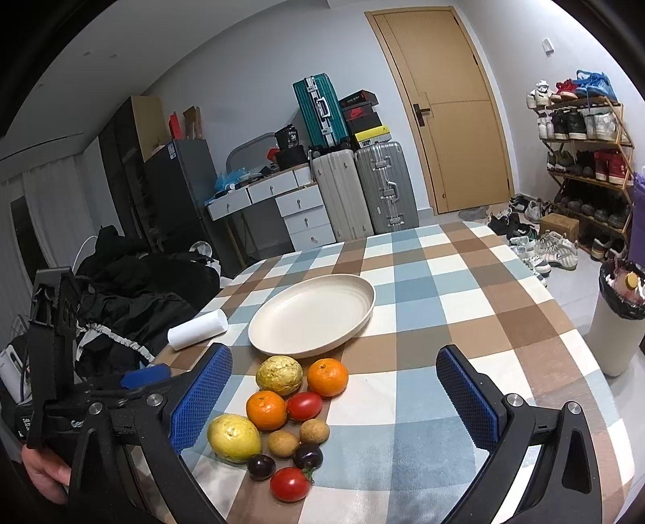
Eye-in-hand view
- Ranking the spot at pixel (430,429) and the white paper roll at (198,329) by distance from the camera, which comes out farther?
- the white paper roll at (198,329)
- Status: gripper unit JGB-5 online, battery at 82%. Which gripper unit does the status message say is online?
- JGB-5
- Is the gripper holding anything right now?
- No, nothing
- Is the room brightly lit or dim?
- Brightly lit
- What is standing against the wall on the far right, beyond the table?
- It is a shoe rack filled with several pairs of shoes.
